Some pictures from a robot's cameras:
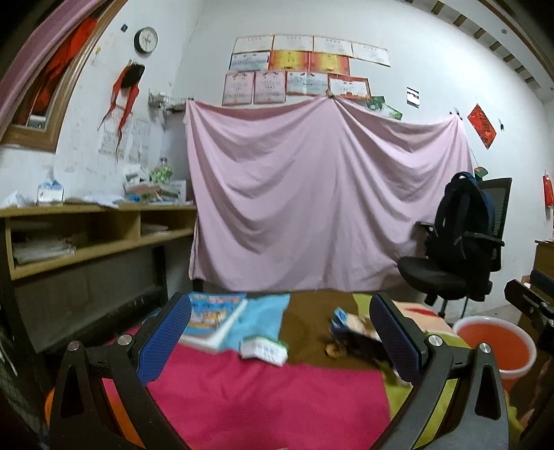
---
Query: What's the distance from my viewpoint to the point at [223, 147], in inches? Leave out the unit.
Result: 43.9
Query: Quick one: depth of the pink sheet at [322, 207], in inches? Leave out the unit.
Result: 45.4
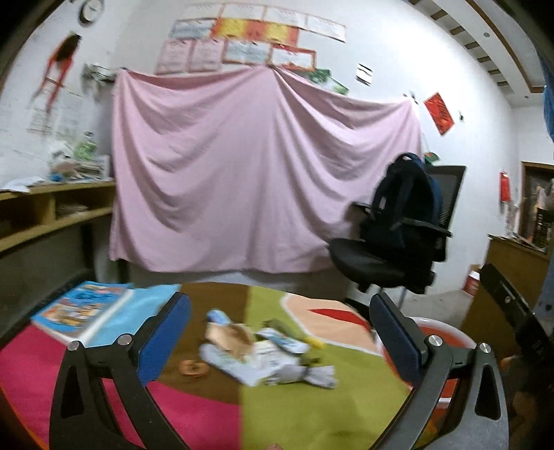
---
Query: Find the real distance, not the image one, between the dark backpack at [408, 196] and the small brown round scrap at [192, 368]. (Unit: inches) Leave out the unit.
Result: 32.7
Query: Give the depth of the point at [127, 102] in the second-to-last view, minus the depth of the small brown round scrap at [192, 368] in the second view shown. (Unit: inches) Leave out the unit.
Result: 22.3
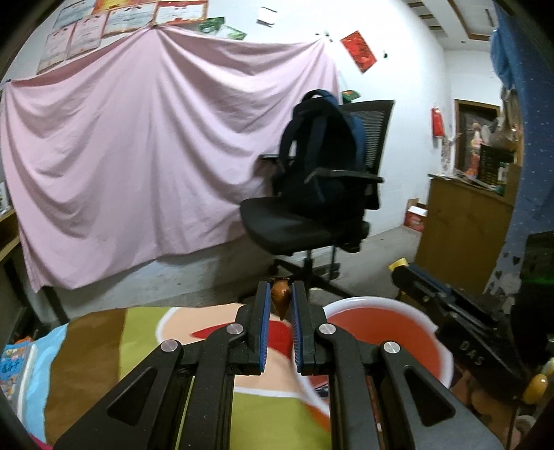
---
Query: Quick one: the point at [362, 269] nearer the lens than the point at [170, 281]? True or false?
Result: False
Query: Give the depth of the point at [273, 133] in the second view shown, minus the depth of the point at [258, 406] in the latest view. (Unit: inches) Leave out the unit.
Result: 33.9
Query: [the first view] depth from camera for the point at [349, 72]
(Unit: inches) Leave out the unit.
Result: 41.6
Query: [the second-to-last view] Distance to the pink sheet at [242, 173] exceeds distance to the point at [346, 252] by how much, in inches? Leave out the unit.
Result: 6.6
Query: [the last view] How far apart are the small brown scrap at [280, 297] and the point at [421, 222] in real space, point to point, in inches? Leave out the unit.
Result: 93.1
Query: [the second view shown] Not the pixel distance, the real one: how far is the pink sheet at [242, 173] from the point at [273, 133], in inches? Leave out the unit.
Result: 10.6
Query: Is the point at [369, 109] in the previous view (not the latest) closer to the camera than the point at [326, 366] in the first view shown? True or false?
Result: False
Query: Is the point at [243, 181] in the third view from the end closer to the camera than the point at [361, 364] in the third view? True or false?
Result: False
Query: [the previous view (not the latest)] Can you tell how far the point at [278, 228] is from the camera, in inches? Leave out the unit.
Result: 44.4
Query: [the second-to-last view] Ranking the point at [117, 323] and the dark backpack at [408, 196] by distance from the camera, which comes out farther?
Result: dark backpack at [408, 196]
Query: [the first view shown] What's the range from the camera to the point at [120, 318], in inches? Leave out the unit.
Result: 32.8
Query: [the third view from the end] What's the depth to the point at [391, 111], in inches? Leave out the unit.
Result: 41.8
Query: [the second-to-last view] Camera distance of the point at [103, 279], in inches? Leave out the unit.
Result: 40.2
